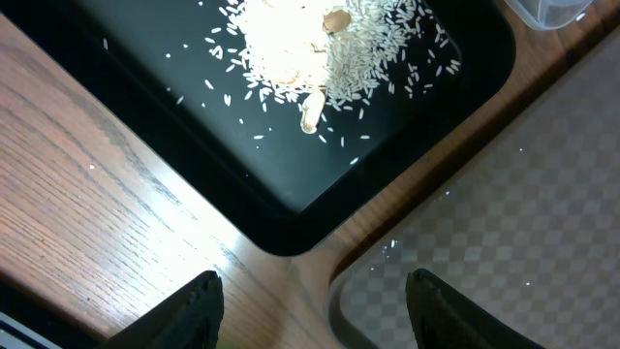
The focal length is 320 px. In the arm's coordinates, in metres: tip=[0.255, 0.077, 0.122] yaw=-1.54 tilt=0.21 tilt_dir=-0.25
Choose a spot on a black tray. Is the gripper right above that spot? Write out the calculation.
Black tray: pixel (285, 187)
Where the gripper would land: (300, 176)
Gap right in the picture ~ -0.010 m
Gap up in the picture ~ -0.009 m
Picture right, in the arm's axes = (cos(yaw), sin(yaw)) = (cos(-1.54), sin(-1.54)) = (0.031, -1.000)
Picture up, in the arm's axes = (-sin(yaw), cos(yaw)) = (1.000, 0.031)
Move = gap right * picture right + gap up * picture up = -0.010 * (0.031, -1.000) + (-0.009) * (1.000, 0.031) = (-0.009, 0.010) m
Goal = tip + move = (0.255, 0.077) + (-0.009, 0.010) = (0.246, 0.087) m
Length of the move = sqrt((-0.009)**2 + 0.010**2) = 0.013 m
Lined up (within 0.02 m)? 0.013 < 0.02, so yes
